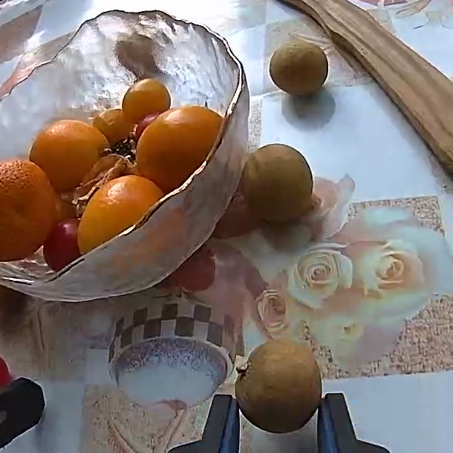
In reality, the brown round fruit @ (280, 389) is 2.2 cm wide.
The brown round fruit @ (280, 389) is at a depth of 11.1 cm.
